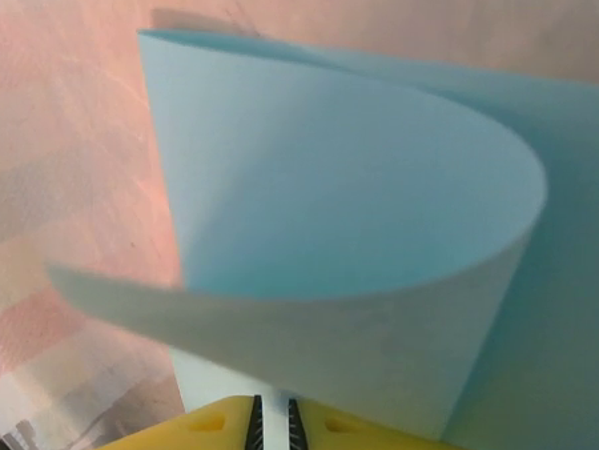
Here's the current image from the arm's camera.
Give me the side offset to the paper seen at 585,389, measured from the fingertips.
a. right 3.1 cm
b. left 3.1 cm
a

